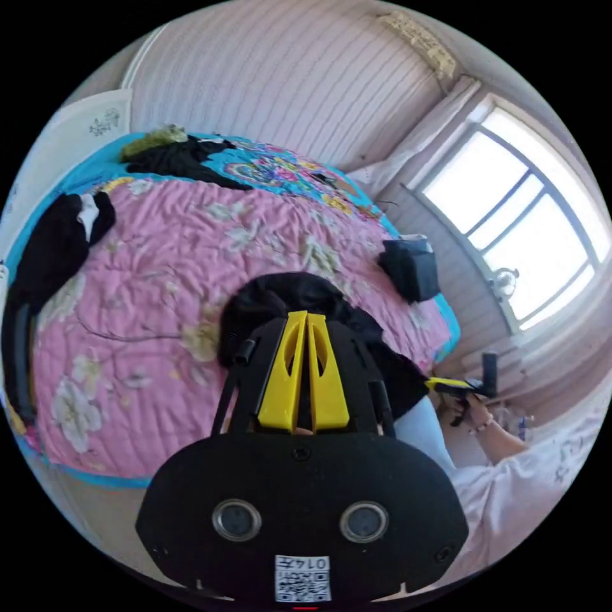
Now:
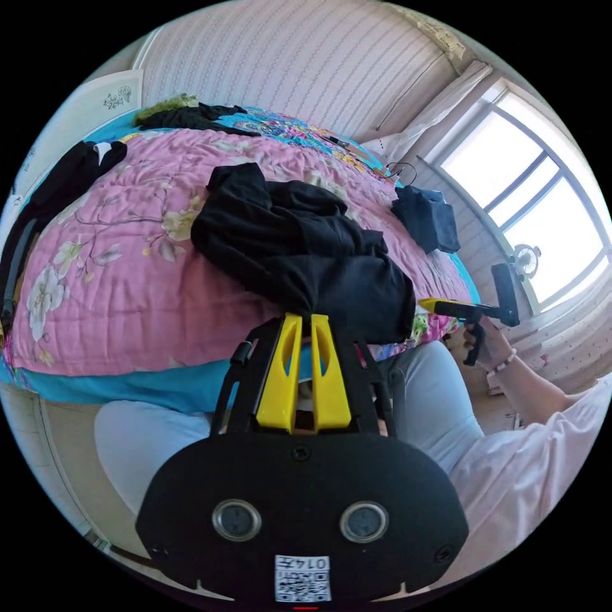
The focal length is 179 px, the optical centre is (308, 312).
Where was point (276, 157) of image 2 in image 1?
[271, 223]
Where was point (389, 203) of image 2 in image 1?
[377, 254]
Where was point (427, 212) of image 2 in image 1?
[412, 269]
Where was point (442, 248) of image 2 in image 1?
[424, 299]
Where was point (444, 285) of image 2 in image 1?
[424, 334]
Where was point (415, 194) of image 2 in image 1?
[402, 250]
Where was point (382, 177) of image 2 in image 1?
[368, 216]
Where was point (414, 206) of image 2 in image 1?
[400, 262]
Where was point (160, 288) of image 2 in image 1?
[203, 411]
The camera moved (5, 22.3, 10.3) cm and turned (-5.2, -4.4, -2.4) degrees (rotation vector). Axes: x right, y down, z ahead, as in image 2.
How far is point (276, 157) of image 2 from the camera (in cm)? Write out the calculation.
Match in image 1: (271, 223)
Lens distortion: too large to triangulate
Depth by eye ~ 63.9 cm
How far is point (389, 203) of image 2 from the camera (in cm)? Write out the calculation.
Match in image 1: (377, 254)
Lens distortion: too large to triangulate
Depth by eye ~ 96.9 cm
